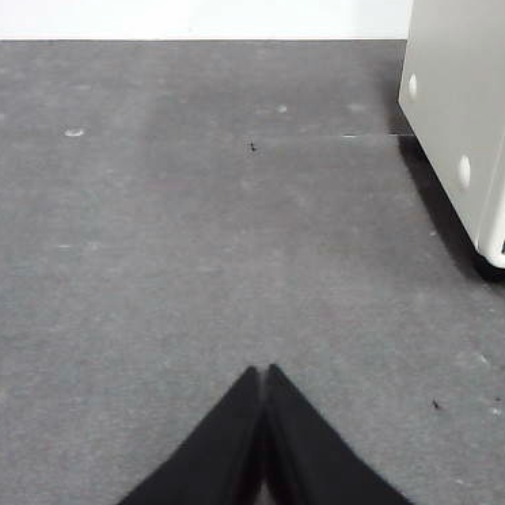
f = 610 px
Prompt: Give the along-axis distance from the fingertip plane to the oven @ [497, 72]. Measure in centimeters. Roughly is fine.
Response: 19 centimeters along the approach axis.

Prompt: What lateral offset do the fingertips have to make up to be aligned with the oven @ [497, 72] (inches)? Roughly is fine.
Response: 4 inches right, roughly.

